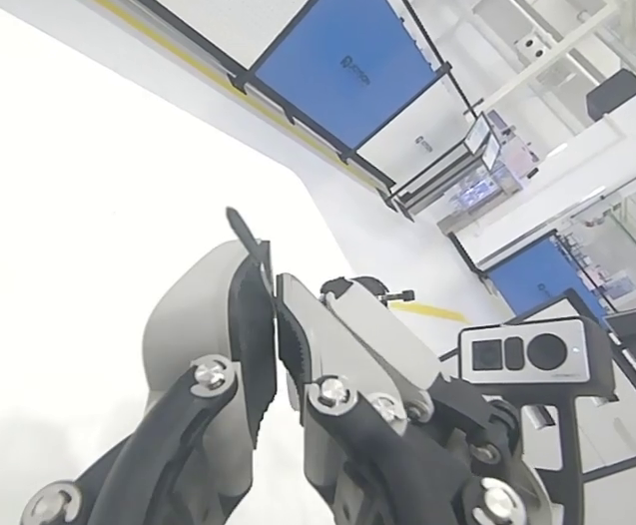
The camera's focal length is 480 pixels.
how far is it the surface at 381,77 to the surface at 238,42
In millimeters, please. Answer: 1004 mm.
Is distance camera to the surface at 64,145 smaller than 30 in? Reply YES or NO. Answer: YES.
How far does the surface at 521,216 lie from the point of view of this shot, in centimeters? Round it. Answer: 380 cm.
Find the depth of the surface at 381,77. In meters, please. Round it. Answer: 3.02 m.
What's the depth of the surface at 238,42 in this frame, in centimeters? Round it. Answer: 250 cm.
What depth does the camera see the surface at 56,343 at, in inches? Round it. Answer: 10 in.
